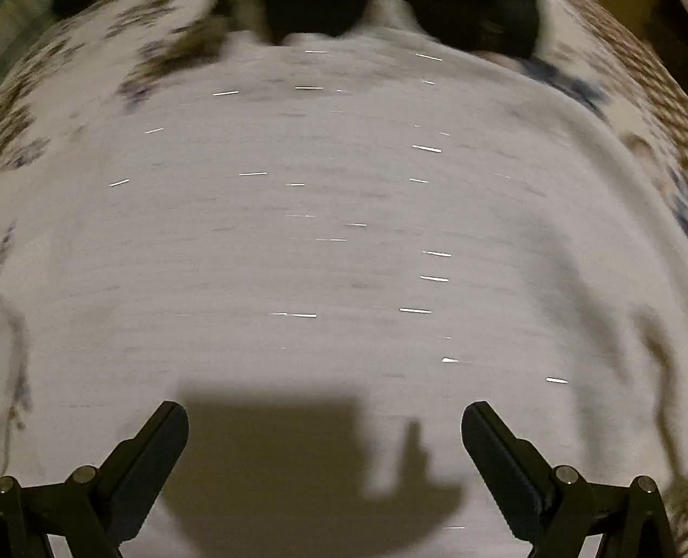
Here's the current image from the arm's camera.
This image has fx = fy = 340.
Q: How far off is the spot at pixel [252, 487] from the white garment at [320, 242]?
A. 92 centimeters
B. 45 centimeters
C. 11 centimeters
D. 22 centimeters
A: C. 11 centimeters
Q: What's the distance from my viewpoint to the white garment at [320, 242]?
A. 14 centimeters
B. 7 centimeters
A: A. 14 centimeters
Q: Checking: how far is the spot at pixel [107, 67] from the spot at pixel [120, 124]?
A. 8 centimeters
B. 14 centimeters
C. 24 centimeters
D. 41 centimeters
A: B. 14 centimeters
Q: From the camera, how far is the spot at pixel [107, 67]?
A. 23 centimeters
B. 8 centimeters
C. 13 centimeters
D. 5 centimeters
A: A. 23 centimeters
